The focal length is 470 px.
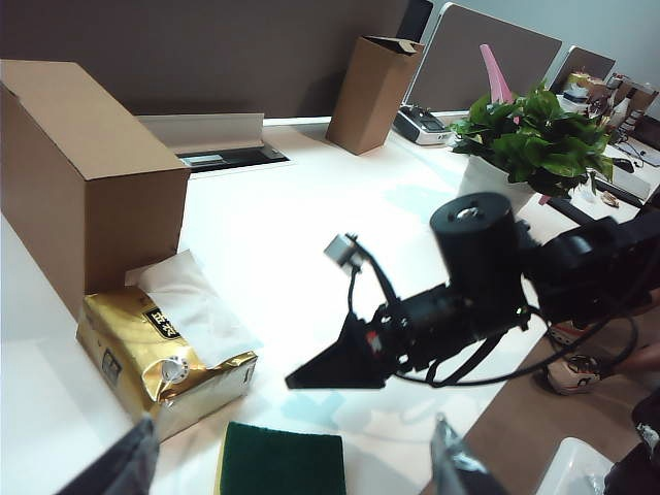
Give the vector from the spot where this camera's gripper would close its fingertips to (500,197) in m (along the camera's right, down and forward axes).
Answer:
(0.135, -0.078, 0.269)

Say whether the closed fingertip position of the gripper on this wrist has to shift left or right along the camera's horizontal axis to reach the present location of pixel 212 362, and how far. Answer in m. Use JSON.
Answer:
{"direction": "left", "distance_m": 0.098}

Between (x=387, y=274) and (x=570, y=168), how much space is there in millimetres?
383

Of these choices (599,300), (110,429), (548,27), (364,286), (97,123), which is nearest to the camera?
(599,300)

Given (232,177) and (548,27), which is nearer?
(232,177)

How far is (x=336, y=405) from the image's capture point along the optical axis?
484 millimetres

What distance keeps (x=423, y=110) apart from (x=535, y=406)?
4.007 feet

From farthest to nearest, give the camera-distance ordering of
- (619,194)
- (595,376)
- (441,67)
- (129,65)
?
(595,376) → (619,194) → (441,67) → (129,65)

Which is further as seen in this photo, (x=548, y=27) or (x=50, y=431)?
(x=548, y=27)

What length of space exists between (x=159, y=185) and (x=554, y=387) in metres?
1.935

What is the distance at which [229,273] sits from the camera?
0.598 m

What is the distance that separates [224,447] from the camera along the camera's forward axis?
0.378 metres

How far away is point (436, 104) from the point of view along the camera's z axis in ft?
5.178

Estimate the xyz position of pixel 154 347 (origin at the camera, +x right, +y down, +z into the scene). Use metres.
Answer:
(-0.154, 0.082, 0.391)

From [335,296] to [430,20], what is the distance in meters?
3.503

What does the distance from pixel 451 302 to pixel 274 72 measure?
729 millimetres

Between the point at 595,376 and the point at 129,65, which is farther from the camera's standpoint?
the point at 595,376

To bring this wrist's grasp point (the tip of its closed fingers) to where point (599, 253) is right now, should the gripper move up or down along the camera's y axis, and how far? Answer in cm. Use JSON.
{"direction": "up", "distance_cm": 3.5}

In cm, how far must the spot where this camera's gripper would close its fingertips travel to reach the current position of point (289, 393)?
39.9

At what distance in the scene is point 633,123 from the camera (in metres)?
2.690

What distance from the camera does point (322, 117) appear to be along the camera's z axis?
115.7 centimetres

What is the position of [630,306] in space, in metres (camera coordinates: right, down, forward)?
(0.216, 0.043, 0.348)

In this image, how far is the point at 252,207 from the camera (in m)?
0.747

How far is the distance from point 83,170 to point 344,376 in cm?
25.9

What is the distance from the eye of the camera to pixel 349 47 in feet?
3.483

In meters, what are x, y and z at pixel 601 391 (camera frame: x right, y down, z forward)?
(1.146, 0.622, 2.053)

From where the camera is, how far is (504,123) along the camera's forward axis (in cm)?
90.6
